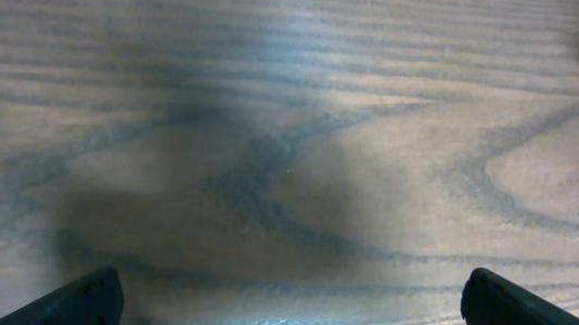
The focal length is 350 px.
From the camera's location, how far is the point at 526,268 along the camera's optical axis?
0.168 metres

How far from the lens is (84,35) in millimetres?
142

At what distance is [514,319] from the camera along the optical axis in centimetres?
7.4

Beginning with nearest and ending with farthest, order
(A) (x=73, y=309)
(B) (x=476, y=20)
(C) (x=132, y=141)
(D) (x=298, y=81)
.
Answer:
(A) (x=73, y=309) < (C) (x=132, y=141) < (D) (x=298, y=81) < (B) (x=476, y=20)

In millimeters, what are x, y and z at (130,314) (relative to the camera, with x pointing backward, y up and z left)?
(-127, -56, 58)

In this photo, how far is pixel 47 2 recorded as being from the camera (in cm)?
14.1

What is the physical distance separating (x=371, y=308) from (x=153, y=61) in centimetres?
13.8

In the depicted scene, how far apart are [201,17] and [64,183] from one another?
88 millimetres

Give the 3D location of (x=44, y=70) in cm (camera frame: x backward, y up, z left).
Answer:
(-13.6, 3.6, 9.5)

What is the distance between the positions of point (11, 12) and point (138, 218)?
96mm

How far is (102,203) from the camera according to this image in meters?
0.132

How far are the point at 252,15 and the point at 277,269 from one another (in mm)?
112

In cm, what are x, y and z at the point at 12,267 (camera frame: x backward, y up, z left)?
(-12.2, -3.7, 9.7)

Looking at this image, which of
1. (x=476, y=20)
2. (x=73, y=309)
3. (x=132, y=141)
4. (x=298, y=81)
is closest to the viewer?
(x=73, y=309)

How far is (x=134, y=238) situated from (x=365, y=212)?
0.095 meters

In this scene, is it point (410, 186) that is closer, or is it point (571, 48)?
point (410, 186)

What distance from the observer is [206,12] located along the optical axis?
155mm

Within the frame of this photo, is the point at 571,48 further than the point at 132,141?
Yes

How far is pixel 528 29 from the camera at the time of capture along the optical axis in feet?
0.642

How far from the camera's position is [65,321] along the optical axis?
73mm

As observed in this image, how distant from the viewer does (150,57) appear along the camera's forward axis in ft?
0.480

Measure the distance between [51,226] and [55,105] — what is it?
4.6 centimetres
